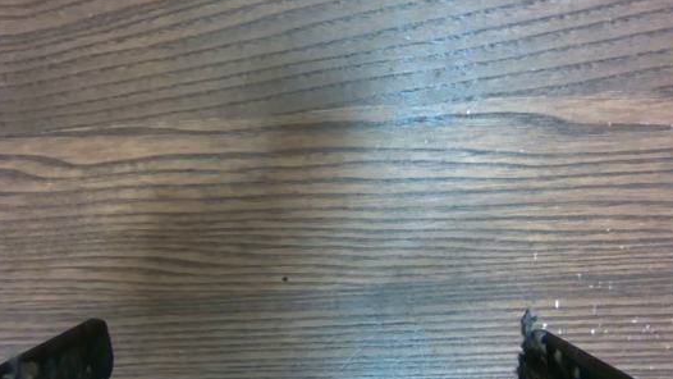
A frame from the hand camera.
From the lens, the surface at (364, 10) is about 16.0 cm away.
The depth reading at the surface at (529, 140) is 16.5 cm.
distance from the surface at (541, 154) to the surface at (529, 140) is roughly 0.8 cm
